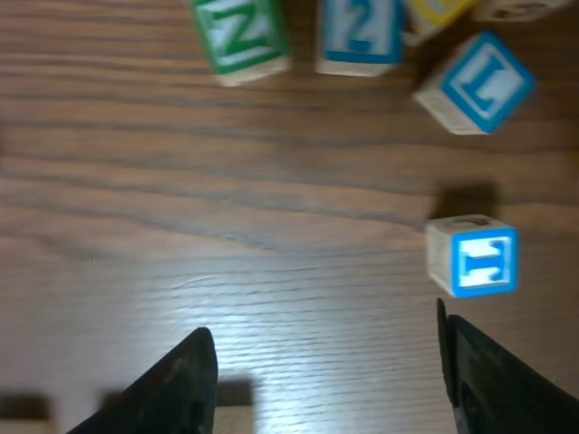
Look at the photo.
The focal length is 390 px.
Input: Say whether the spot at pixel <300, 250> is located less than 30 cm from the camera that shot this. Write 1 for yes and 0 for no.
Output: 1
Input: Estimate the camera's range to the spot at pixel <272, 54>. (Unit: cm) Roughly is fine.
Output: The depth is 15 cm.
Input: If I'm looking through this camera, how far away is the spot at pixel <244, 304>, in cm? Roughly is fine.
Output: It's 20 cm away.
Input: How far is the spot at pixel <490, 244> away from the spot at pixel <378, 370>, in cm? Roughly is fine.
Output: They're about 9 cm apart.
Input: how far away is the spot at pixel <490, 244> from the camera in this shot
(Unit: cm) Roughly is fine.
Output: It's 16 cm away.
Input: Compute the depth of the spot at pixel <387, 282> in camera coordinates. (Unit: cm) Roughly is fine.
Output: I'd estimate 20 cm.
